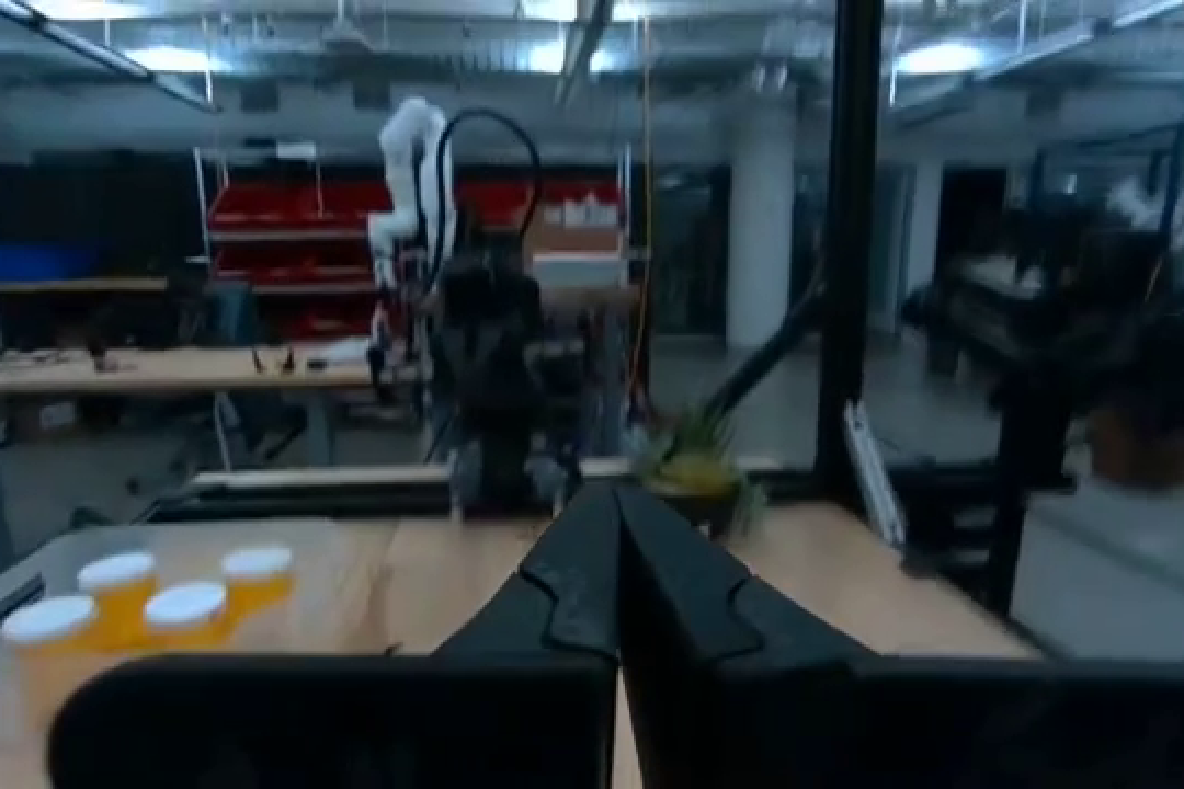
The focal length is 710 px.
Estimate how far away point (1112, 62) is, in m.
4.170
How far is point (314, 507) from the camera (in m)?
0.759
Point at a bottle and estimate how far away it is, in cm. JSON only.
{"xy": [187, 625], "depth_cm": 40.7}
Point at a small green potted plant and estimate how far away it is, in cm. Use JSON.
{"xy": [685, 467], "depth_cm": 66.5}
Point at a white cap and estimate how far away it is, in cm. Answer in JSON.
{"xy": [51, 621], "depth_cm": 39.8}
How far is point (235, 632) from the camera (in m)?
0.411
